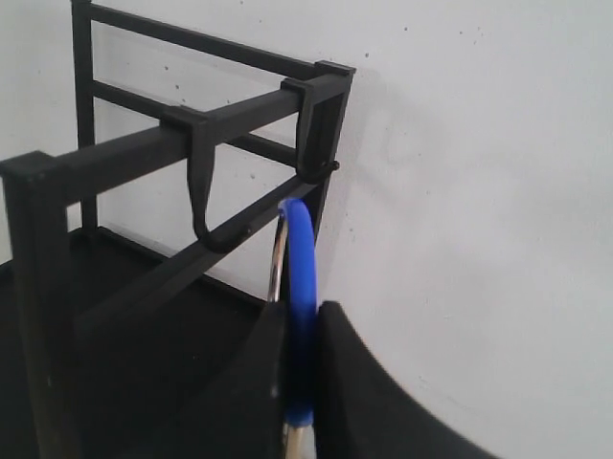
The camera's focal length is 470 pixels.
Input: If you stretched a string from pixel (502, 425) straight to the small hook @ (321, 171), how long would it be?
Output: approximately 25 cm
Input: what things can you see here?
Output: a black rack with bars and hook-shaped brackets, a blue and tan looped object, dark gripper fingers and a pale wall.
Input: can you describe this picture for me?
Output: a dark gripper is at the bottom with a bright blue looped object in front of it, next to a black rack with hook-shaped brackets against a pale wall.
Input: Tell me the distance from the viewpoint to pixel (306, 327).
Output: approximately 10 cm
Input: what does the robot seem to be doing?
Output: it seems to be holding a blue looped object near a black rack, maybe to hang it up or take it off.
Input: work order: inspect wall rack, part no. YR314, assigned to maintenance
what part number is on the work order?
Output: YR314
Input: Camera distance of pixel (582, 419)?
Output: approximately 33 cm
